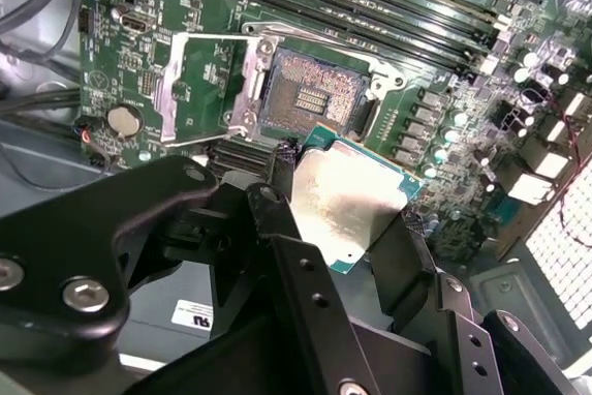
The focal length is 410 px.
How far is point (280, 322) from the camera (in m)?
0.08
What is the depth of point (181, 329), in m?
0.21
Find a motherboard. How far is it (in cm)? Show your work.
Position in the image: (460, 80)
Endpoints: (83, 119), (590, 119)
Size in pixels = 590 − 83 = 507 px
Physical size ≈ 31.9 cm
Distance = focal length × physical size / size in pixels = 410 × 31.9 / 507 = 25.8 cm
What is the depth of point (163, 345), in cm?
19.4
